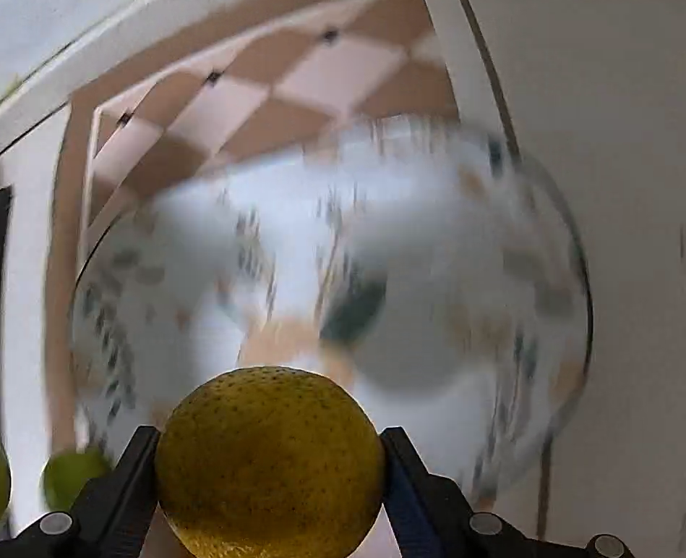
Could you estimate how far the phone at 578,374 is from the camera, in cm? no phone visible
Can you estimate how far the dimpled yellow citrus at 269,481 is from the spot at pixel 564,344, in cm? 12.6 cm
